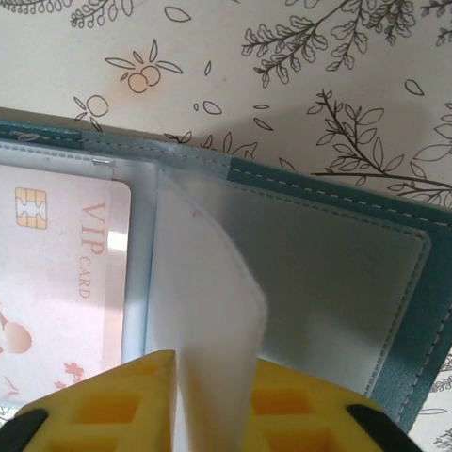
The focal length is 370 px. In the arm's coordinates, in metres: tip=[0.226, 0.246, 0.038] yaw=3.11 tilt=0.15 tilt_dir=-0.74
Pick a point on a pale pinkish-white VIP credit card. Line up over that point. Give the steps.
Pale pinkish-white VIP credit card: pixel (34, 239)
Spot straight below the gripper: (195, 365)
Offset right in the image ≈ -0.047 m
Offset up in the image ≈ 0.027 m
Image right, in the arm's axes = (cos(yaw), sin(yaw)) = (cos(3.11), sin(3.11)) = (-1.000, 0.032)
Image up, in the arm's axes = (-sin(yaw), cos(yaw)) = (-0.032, -1.000)
Move = offset right × image right + offset up × image up = -0.047 × (-1.000, 0.032) + 0.027 × (-0.032, -1.000) = (0.046, -0.029) m
Target = tip + move = (0.226, 0.246) + (0.046, -0.029) = (0.272, 0.217) m
Length of the move = √(0.046² + (-0.029)²) = 0.054 m
Lined up already (within 0.02 m)? 0.054 ≥ 0.02, so no
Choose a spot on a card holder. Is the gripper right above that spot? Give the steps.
Card holder: pixel (367, 305)
Spot straight below the gripper: (195, 365)
Offset right in the image ≈ 0.042 m
Offset up in the image ≈ 0.016 m
Image right, in the arm's axes = (cos(yaw), sin(yaw)) = (cos(3.11), sin(3.11)) = (-1.000, 0.032)
Image up, in the arm's axes = (-sin(yaw), cos(yaw)) = (-0.032, -1.000)
Move = offset right × image right + offset up × image up = 0.042 × (-1.000, 0.032) + 0.016 × (-0.032, -1.000) = (-0.043, -0.015) m
Target = tip + move = (0.226, 0.246) + (-0.043, -0.015) = (0.183, 0.231) m
Length of the move = √((-0.043)² + (-0.015)²) = 0.046 m
Lined up (within 0.02 m)? 0.046 ≥ 0.02, so no
